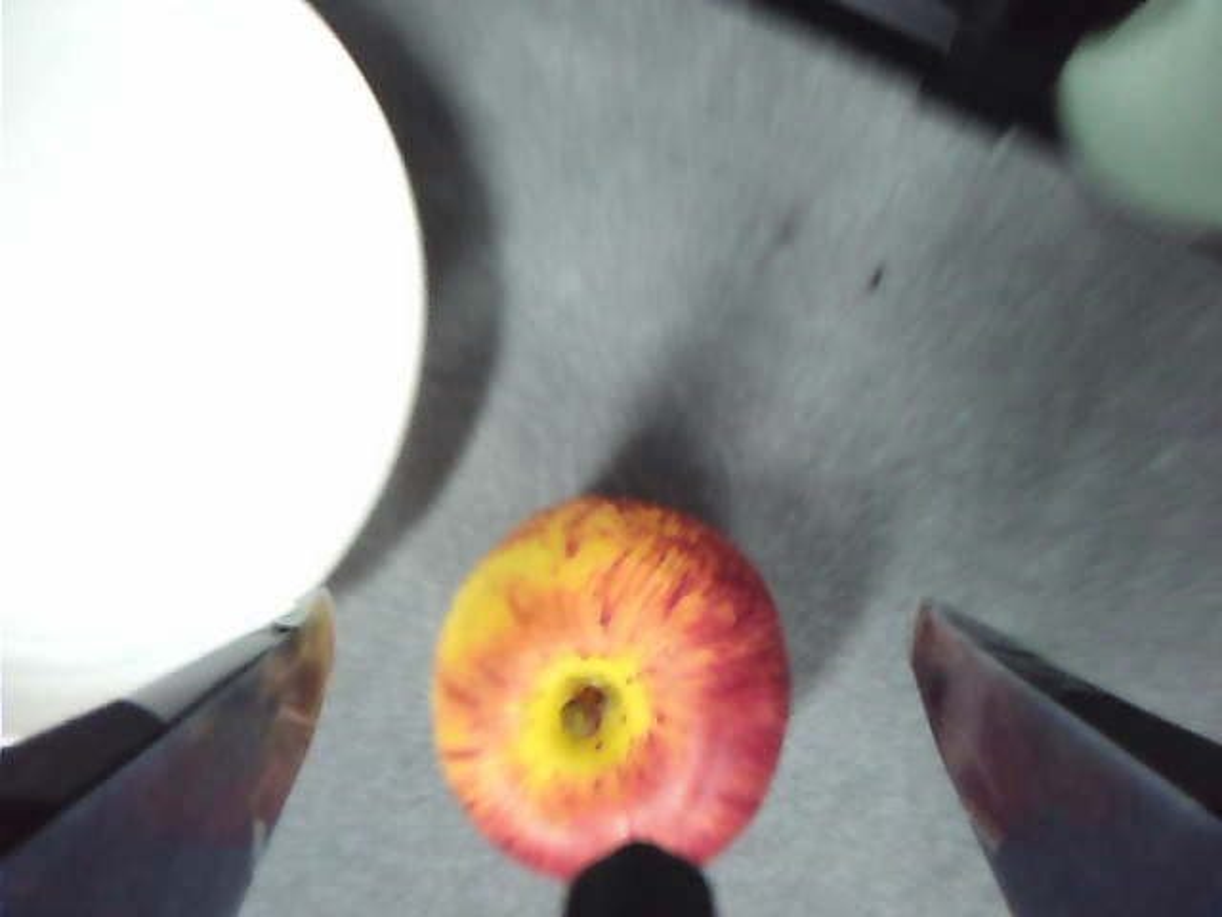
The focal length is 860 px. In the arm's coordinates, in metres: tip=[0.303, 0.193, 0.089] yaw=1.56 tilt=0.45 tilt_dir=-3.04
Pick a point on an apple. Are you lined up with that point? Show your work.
Apple: pixel (611, 679)
Spot straight below the gripper: (629, 612)
Error right in the image ≈ -0.003 m
Error up in the image ≈ -0.012 m
Image right, in the arm's axes = (cos(yaw), sin(yaw)) = (cos(1.56), sin(1.56)) = (0.011, 1.000)
Image up, in the arm's axes = (-sin(yaw), cos(yaw)) = (-1.000, 0.011)
Move = error right × image right + error up × image up = -0.003 × (0.011, 1.000) + (-0.012) × (-1.000, 0.011) = (0.012, -0.003) m
New position = tip + move = (0.303, 0.193) + (0.012, -0.003) = (0.315, 0.190) m
Distance to move = √(0.012² + (-0.003)²) = 0.012 m
Lined up (within 0.02 m)? 0.012 < 0.02, so yes
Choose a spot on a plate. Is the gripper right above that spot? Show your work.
Plate: pixel (172, 344)
Spot straight below the gripper: (629, 612)
Error right in the image ≈ -0.119 m
Error up in the image ≈ 0.059 m
Image right, in the arm's axes = (cos(yaw), sin(yaw)) = (cos(1.56), sin(1.56)) = (0.011, 1.000)
Image up, in the arm's axes = (-sin(yaw), cos(yaw)) = (-1.000, 0.011)
Move = error right × image right + error up × image up = -0.119 × (0.011, 1.000) + 0.059 × (-1.000, 0.011) = (-0.060, -0.118) m
New position = tip + move = (0.303, 0.193) + (-0.060, -0.118) = (0.243, 0.075) m
Distance to move = √((-0.060)² + (-0.118)²) = 0.132 m
Lined up (within 0.02 m)? 0.132 ≥ 0.02, so no
